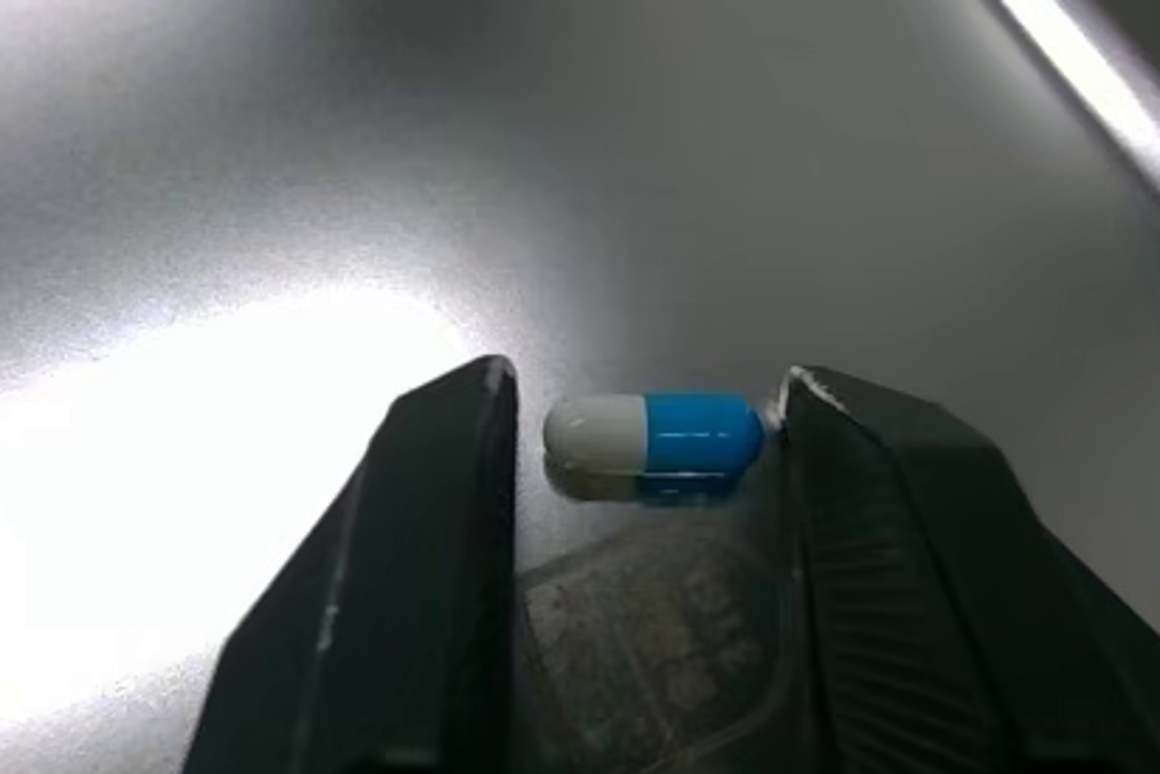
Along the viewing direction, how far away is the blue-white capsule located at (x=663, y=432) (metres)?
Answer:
Looks like 0.100 metres.
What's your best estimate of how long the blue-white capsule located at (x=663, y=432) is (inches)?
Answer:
About 0.8 inches.
